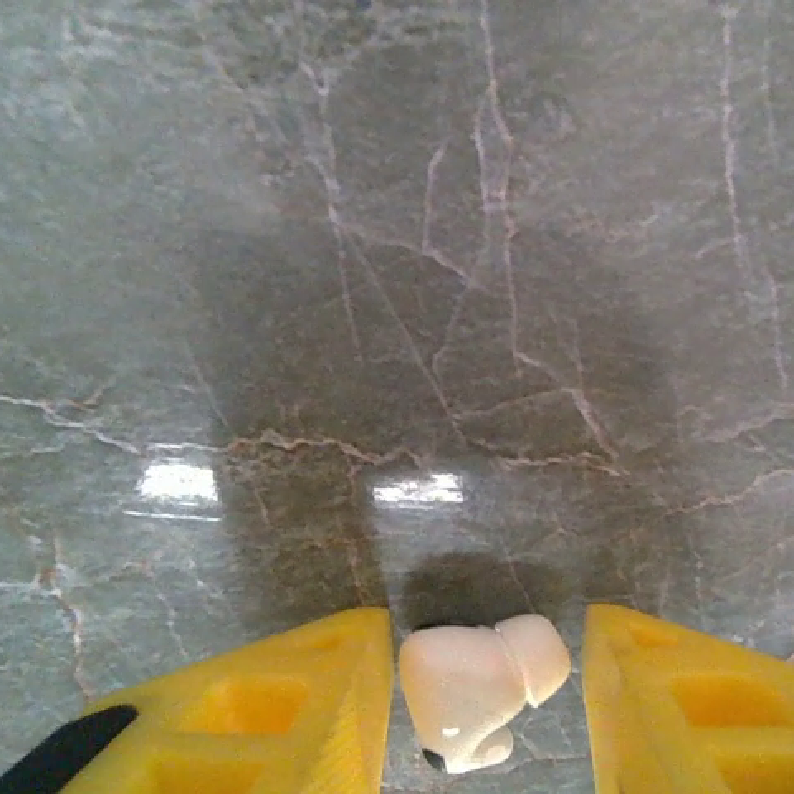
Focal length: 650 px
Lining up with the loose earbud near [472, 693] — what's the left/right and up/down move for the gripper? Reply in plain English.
Getting the TCP in line with the loose earbud near [472, 693] takes 0.2 cm to the left and 0.0 cm down.
